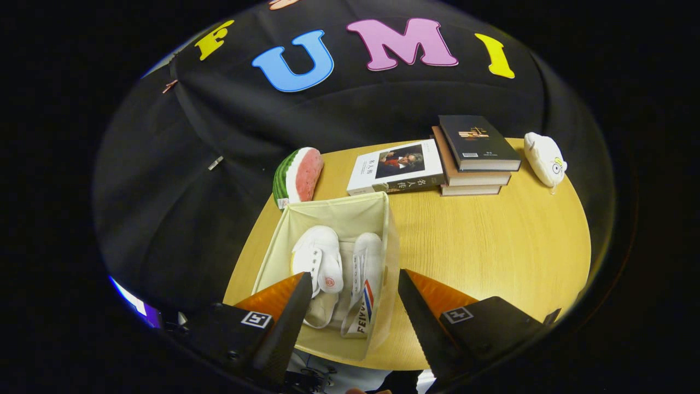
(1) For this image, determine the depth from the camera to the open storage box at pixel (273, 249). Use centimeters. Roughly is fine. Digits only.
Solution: 29
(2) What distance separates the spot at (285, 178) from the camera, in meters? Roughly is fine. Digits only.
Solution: 0.55
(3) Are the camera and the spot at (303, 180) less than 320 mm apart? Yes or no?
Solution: no
